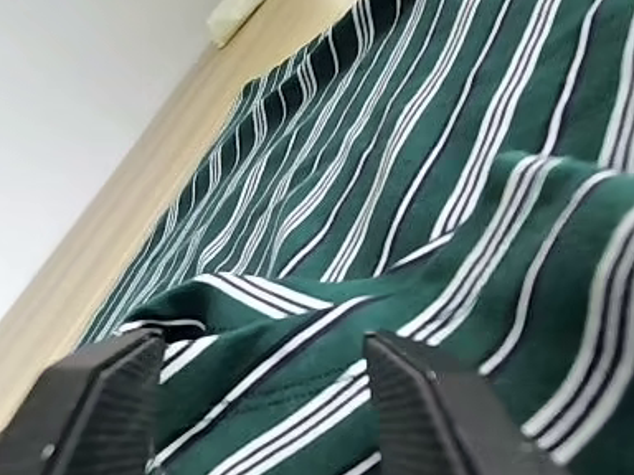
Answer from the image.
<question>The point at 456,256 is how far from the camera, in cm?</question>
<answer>About 13.7 cm</answer>
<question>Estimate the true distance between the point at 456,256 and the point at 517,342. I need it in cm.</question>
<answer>About 3.2 cm</answer>
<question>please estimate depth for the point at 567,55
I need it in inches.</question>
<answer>About 7.0 in</answer>
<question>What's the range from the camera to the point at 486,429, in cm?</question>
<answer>About 6.6 cm</answer>
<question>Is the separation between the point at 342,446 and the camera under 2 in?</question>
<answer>No</answer>
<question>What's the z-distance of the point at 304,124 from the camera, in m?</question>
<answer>About 0.346 m</answer>
